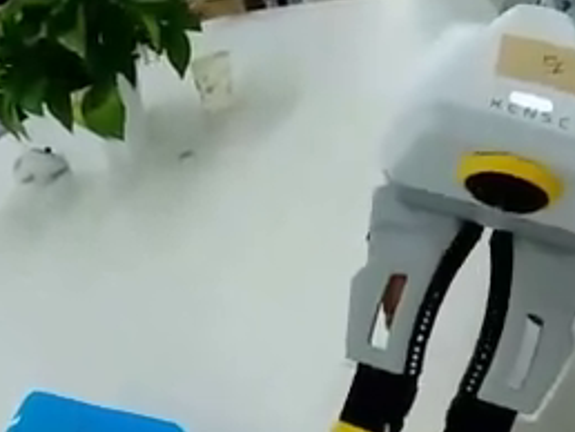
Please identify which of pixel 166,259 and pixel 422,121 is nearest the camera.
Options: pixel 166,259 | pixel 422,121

pixel 422,121

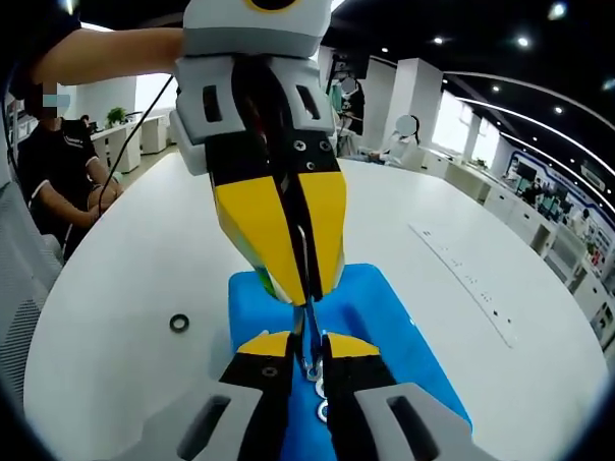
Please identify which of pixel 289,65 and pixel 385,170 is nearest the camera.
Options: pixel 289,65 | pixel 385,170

pixel 289,65

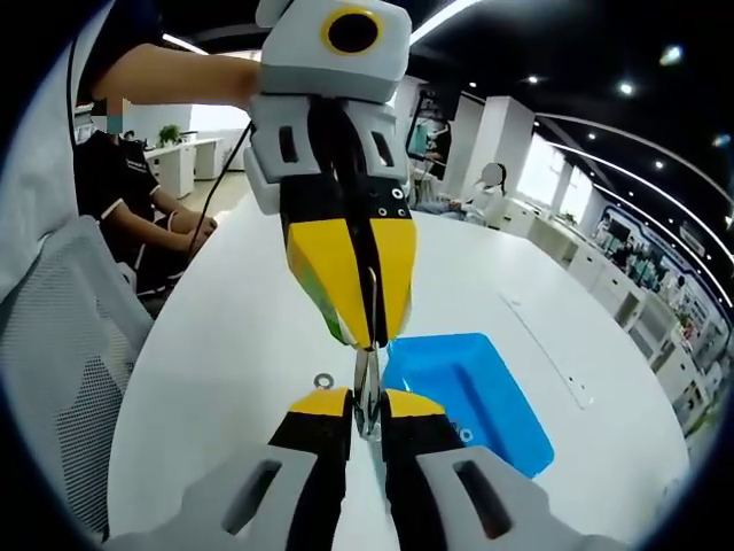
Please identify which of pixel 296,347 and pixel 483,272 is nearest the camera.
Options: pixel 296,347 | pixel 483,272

pixel 296,347

